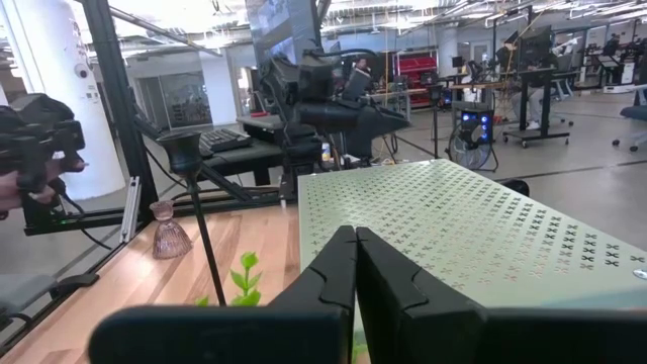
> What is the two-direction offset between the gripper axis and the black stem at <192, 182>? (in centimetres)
left 11.2 and down 3.1
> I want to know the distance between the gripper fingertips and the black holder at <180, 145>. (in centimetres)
18.1
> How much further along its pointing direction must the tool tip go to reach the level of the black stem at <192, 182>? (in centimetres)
14.2
